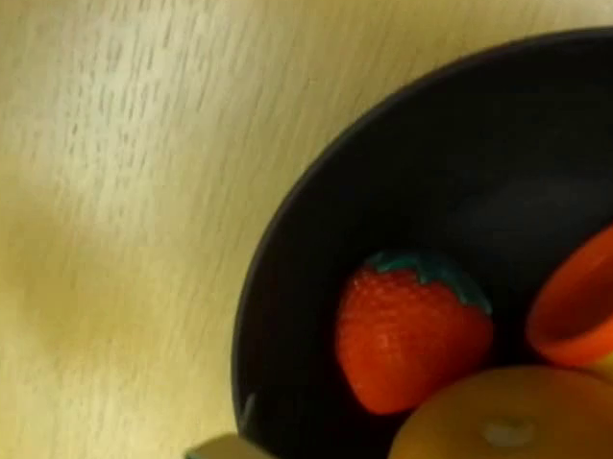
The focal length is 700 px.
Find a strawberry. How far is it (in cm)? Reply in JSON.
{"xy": [413, 328], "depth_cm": 19.4}
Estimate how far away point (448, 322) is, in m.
0.20
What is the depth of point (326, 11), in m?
0.21
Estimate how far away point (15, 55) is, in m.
0.23
